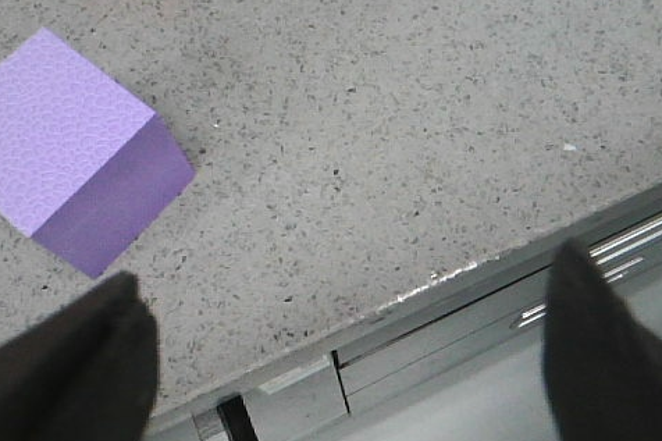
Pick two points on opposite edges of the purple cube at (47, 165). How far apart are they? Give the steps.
Real size: about 5.9 cm
Opposite edges: (4, 214), (120, 85)
Size in pixels = sqrt((120 - 4)^2 + (214 - 85)^2) = 173 px
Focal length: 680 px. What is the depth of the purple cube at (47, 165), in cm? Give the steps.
Distance from the camera = focal length * real size / size in pixels = 680 * 5.9 / 173 = 23.2 cm
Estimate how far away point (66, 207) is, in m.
0.234
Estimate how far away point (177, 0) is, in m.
0.335
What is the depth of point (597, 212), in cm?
29.4
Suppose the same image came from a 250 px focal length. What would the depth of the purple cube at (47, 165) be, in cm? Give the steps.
Distance from the camera = focal length * real size / size in pixels = 250 * 5.9 / 173 = 8.5 cm
